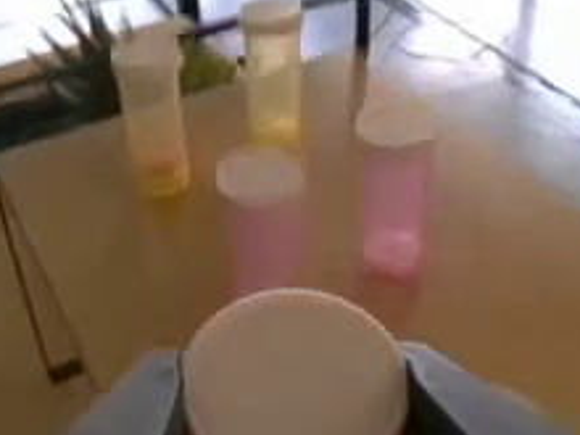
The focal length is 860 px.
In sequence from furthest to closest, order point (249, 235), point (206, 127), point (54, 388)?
1. point (54, 388)
2. point (206, 127)
3. point (249, 235)

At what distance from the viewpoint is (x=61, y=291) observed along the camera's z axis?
1.010 feet

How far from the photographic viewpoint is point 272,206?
0.26 metres

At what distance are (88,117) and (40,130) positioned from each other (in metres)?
0.12

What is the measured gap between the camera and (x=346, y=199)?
13.77 inches

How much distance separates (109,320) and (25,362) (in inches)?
8.33

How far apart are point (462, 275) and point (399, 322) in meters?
0.03

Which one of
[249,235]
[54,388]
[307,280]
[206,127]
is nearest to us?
[249,235]

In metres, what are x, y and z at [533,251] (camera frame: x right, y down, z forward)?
(0.088, 0.013, 0.321)

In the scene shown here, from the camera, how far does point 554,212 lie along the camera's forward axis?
34.0 centimetres

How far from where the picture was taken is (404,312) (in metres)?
0.30

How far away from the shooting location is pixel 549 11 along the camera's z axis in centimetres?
279.9

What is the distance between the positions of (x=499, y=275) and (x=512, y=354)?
1.52 inches

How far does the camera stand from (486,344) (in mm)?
285

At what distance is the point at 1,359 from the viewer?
1.586ft

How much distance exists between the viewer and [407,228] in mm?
293

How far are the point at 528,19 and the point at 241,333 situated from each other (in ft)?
9.28

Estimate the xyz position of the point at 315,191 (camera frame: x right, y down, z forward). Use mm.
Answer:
(9, -11, 354)

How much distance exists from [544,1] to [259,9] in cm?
270.6

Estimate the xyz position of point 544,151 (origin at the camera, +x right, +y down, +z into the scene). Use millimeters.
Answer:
(620, -161, 2171)

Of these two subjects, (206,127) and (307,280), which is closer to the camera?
(307,280)

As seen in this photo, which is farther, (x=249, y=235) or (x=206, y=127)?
(x=206, y=127)
